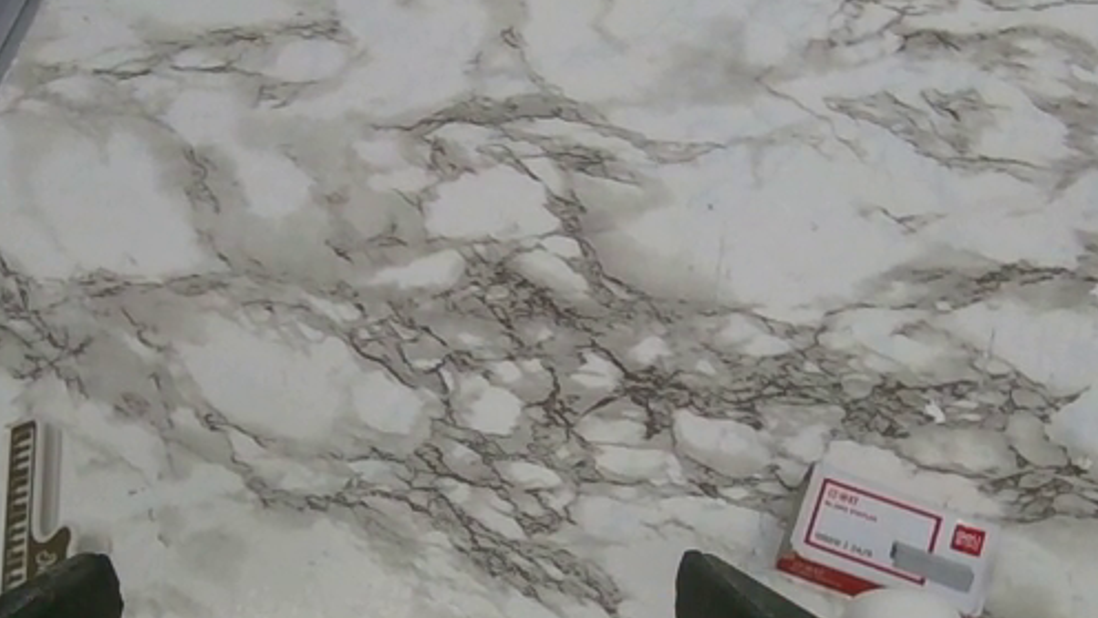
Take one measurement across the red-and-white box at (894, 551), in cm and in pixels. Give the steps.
True size ~ 6.7 cm
Opposite edges: (798, 514), (986, 586)
Apparent size = sqrt((986 - 798)**2 + (586 - 514)**2) = 201 px
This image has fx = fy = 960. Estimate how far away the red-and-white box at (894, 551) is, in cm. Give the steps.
Depth = focal length * true size / apparent size = 960 * 6.7 / 201 = 32.0 cm
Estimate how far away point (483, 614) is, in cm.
36.4
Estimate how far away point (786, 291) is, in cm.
39.5
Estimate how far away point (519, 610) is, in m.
0.363
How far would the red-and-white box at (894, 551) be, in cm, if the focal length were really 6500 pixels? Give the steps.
Depth = focal length * true size / apparent size = 6500 * 6.7 / 201 = 216.7 cm
